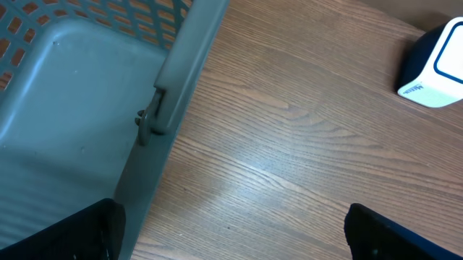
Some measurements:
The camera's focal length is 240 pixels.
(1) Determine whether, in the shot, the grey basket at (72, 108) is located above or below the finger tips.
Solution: above
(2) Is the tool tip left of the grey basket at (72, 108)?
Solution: no
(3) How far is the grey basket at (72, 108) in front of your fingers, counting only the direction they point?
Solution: 26.5 centimetres
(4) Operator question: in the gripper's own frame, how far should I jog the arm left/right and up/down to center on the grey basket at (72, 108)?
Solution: left: 24.5 centimetres, then down: 5.4 centimetres
